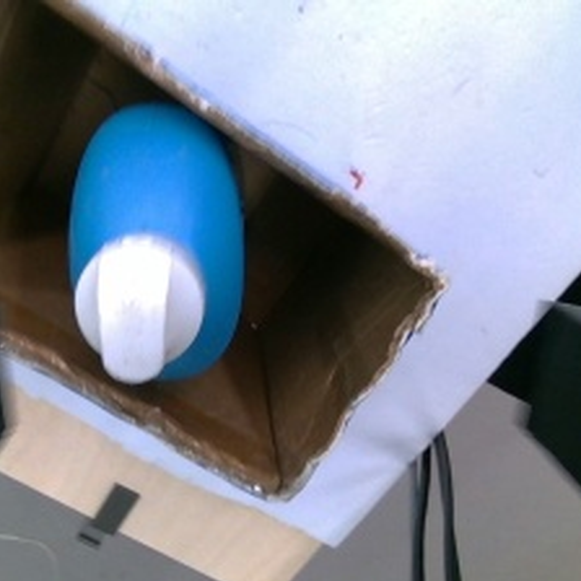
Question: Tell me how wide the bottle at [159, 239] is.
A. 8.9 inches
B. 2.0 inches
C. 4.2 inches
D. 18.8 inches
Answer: B

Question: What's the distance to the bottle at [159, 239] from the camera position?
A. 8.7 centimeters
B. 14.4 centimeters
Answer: B

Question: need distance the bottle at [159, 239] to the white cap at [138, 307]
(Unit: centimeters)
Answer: 2.1 centimeters

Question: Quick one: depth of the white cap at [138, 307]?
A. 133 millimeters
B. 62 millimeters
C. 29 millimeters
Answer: A

